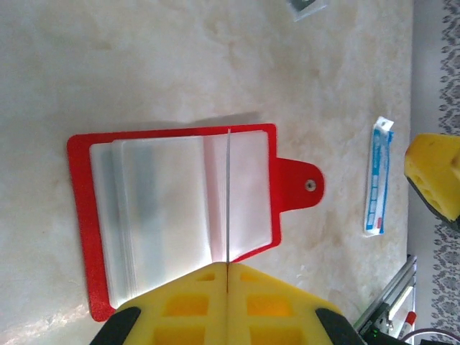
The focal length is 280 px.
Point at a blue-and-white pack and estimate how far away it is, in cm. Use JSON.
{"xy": [382, 136], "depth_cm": 46.0}
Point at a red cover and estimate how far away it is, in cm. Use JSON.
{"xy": [290, 175], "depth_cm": 23.1}
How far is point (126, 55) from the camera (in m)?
0.165
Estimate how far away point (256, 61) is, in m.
0.242
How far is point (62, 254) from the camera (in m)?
0.147
